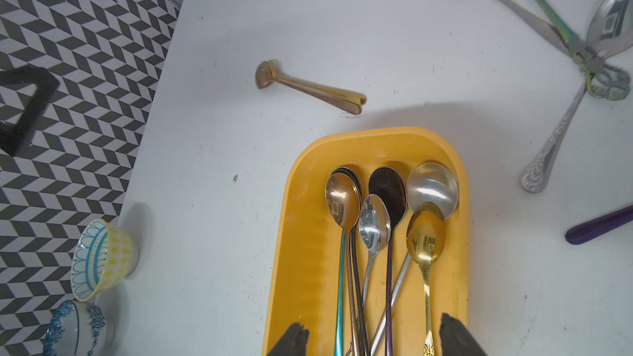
Query: Which side of the gold spoon near (344,99), right or left in the camera view, faces away from the silver spoon near (624,15)?
Result: left
Query: Facing the same way as the lens, would the silver spoon near (624,15) be off to your left or right?
Result: right
